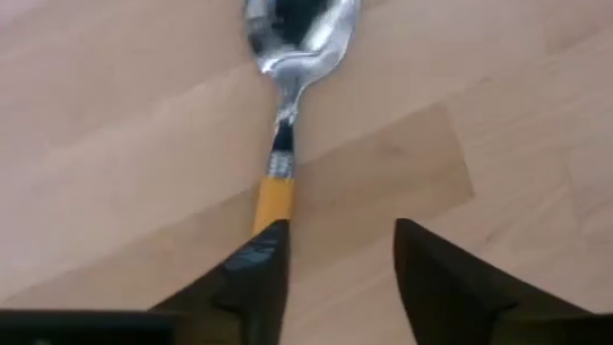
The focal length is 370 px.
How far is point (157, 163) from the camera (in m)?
0.15
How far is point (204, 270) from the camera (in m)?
0.16
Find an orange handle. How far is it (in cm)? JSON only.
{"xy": [275, 188], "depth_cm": 15.1}
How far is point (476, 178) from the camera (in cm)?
16.6
